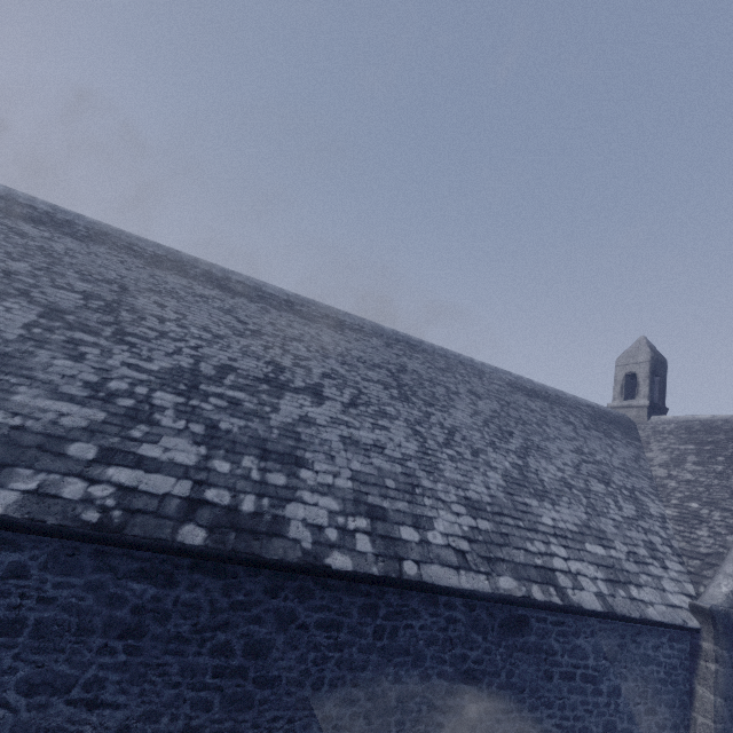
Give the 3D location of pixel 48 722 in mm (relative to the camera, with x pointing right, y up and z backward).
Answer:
(-3523, -3942, -4062)

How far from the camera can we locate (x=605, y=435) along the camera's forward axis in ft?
44.4

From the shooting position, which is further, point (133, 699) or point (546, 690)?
point (546, 690)

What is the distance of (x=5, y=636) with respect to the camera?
13.3 ft

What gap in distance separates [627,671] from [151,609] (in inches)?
325

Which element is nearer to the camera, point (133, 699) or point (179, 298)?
point (133, 699)

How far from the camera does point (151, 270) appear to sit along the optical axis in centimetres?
1023

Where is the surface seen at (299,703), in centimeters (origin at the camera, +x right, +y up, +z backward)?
(-90, -453, -492)

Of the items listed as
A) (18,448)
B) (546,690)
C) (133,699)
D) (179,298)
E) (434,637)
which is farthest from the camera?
(179,298)

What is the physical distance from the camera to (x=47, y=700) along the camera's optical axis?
4.09 m

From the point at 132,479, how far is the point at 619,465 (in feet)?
44.1

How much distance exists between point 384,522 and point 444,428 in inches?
147

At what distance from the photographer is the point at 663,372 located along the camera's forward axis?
16.9 metres

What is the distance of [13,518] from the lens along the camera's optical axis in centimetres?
406

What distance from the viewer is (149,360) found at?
7070mm

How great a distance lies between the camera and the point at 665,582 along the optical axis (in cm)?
803

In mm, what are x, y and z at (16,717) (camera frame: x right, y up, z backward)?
(-3804, -3816, -3984)

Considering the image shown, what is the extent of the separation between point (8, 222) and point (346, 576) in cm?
1156

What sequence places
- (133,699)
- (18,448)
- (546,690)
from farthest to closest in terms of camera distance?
(546,690) > (18,448) > (133,699)

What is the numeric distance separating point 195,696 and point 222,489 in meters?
2.44

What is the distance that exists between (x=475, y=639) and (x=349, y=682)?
2120 mm

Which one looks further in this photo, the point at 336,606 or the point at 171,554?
the point at 336,606

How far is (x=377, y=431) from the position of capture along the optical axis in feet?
26.5
